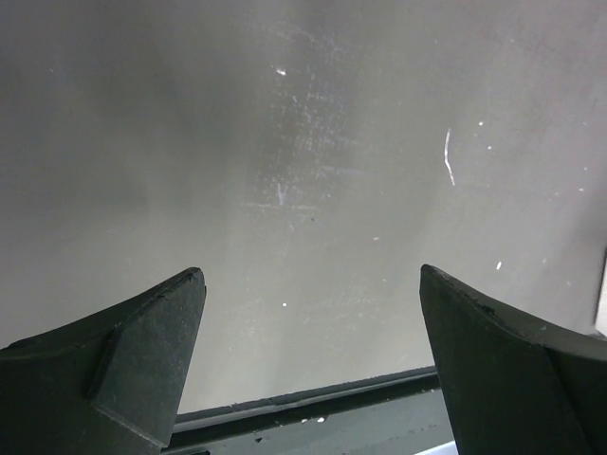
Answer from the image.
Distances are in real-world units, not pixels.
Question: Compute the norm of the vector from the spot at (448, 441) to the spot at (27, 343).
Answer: 520 mm

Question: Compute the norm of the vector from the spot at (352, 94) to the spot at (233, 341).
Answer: 162 mm

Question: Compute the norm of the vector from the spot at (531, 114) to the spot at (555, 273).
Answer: 200 mm

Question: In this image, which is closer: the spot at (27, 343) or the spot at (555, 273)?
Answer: the spot at (27, 343)

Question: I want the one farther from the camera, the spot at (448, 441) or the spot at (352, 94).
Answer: the spot at (448, 441)

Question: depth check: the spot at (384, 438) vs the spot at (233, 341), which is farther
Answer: the spot at (384, 438)

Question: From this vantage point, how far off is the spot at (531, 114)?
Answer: 232 mm

